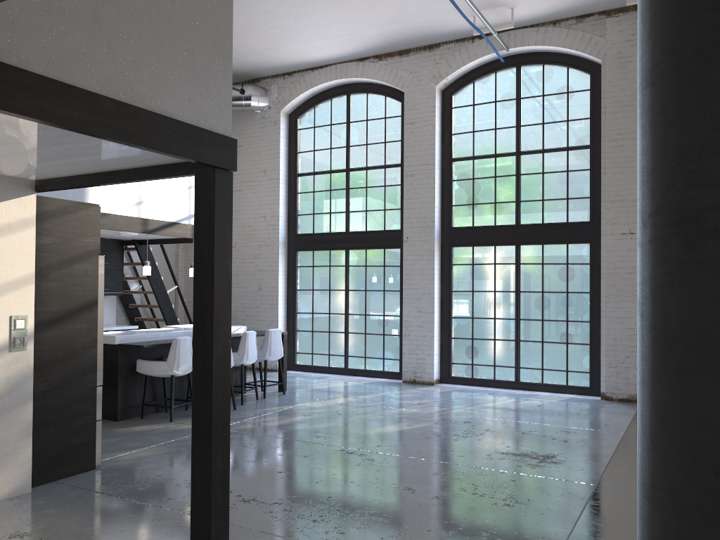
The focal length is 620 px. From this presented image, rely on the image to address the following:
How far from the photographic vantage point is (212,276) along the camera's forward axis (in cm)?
359

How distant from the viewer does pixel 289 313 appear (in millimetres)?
11495

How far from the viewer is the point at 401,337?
10393 millimetres

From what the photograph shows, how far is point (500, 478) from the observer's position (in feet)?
16.3

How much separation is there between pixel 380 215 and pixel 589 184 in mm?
3411

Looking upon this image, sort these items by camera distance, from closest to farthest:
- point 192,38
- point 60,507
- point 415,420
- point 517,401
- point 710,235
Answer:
point 710,235 → point 192,38 → point 60,507 → point 415,420 → point 517,401

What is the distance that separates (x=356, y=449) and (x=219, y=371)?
2.59m

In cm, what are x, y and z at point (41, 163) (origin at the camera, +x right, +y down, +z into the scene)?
(-202, -74, 396)

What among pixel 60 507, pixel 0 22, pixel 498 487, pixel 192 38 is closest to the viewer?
pixel 0 22

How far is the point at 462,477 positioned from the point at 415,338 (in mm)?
5048

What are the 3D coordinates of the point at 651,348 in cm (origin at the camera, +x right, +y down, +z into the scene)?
(73, 17, 156)

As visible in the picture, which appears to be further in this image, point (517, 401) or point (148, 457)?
point (517, 401)

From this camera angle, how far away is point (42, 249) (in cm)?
472

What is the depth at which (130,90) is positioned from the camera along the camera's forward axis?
3068 mm

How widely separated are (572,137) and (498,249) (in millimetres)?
1970

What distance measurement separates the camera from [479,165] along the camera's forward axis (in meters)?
9.86

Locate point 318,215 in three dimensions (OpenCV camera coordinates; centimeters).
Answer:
(-76, -116, 1131)

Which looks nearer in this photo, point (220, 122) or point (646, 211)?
point (646, 211)

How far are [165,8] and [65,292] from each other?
2.57 m

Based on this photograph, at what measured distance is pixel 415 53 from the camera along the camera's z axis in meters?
10.1

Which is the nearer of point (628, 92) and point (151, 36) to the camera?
point (151, 36)

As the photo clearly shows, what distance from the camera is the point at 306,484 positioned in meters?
4.77

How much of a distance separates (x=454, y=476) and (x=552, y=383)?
4.74m
